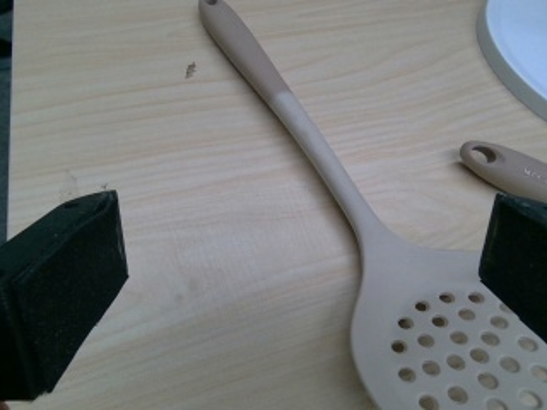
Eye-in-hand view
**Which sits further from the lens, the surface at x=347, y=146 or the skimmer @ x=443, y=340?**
Looks like the surface at x=347, y=146.

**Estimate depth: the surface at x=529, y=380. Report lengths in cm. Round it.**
Looks like 14 centimetres.

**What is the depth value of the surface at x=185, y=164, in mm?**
Around 214 millimetres.

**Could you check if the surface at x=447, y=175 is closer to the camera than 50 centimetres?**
Yep

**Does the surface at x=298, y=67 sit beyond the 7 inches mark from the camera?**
Yep

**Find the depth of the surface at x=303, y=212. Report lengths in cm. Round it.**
Somewhere near 20 centimetres.

